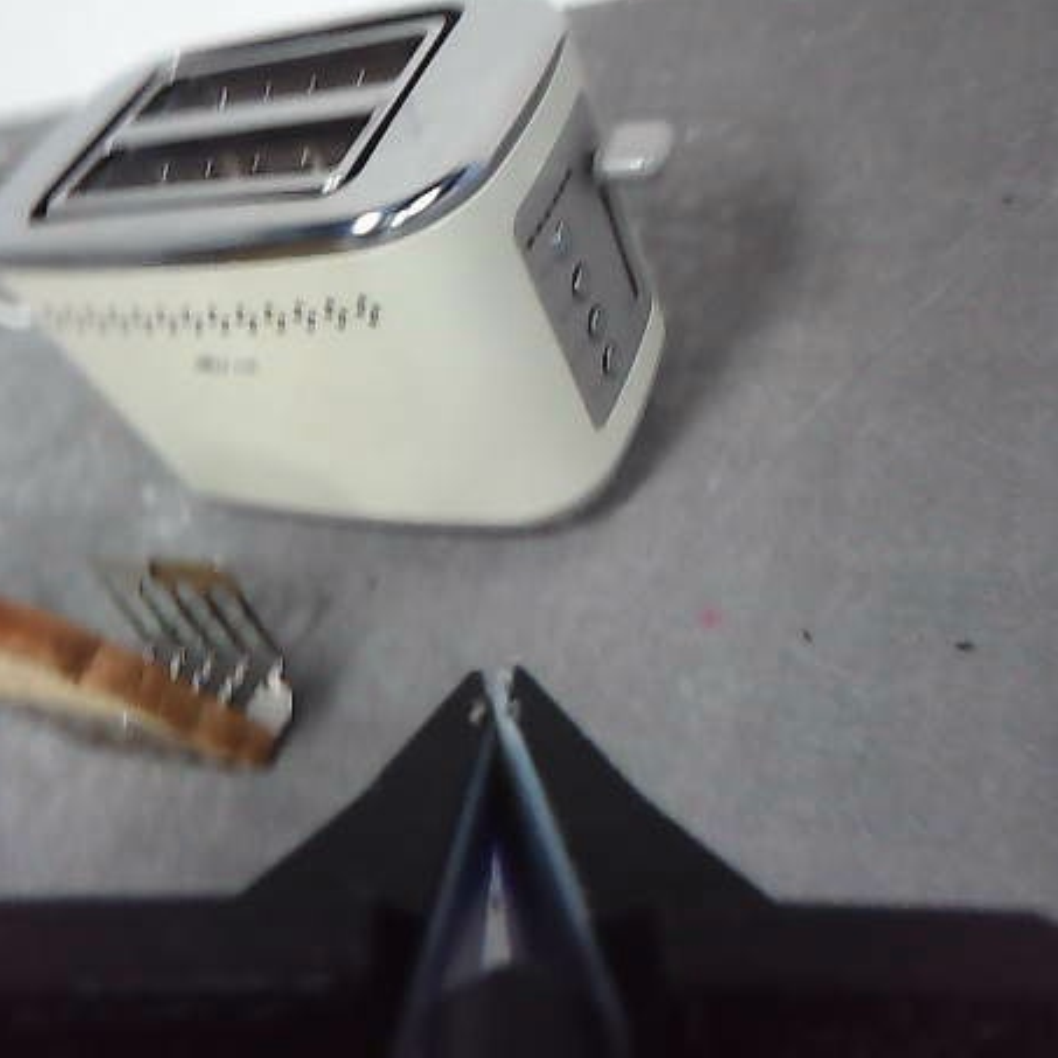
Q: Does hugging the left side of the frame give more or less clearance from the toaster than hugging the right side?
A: Less
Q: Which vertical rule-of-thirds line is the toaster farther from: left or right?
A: Right
